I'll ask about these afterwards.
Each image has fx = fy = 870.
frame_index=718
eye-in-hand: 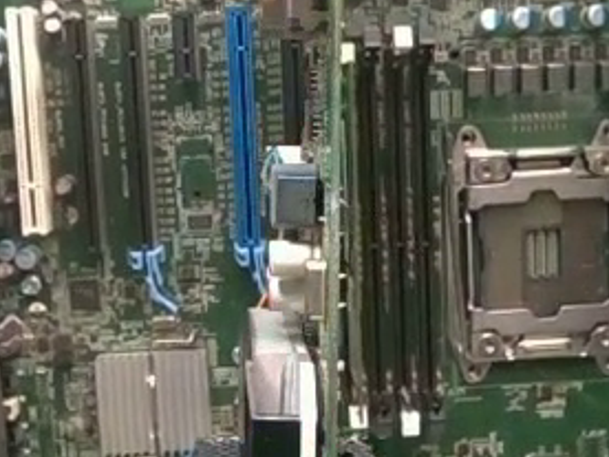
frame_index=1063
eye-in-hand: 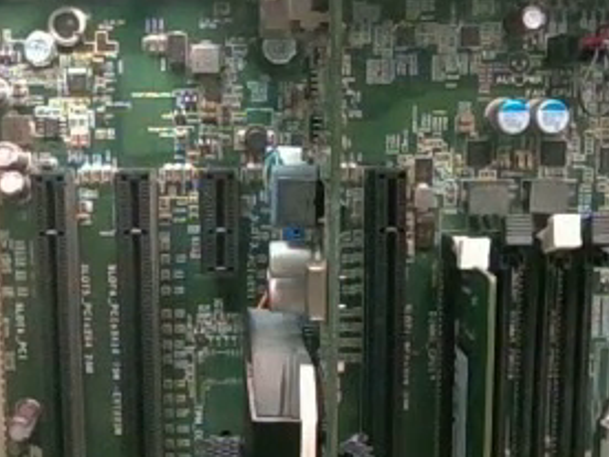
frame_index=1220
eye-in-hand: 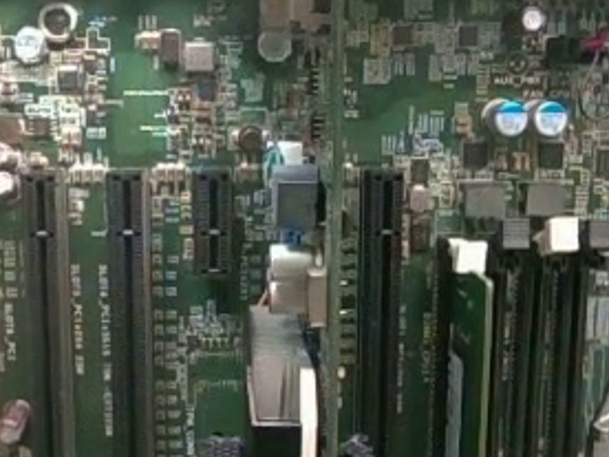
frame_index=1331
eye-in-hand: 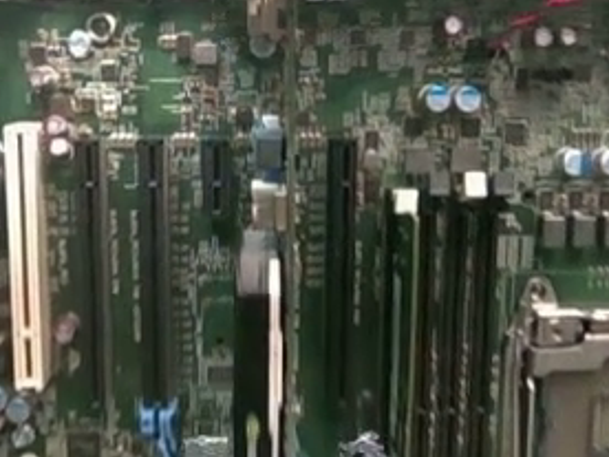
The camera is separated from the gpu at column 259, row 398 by two hundred eleven millimetres.
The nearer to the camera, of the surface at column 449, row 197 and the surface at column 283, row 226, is the surface at column 283, row 226.
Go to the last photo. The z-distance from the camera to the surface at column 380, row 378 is two hundred ninety-eight millimetres.
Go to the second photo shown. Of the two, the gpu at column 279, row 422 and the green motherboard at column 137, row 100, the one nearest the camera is the gpu.
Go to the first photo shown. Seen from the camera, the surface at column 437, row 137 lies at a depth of three hundred forty-three millimetres.
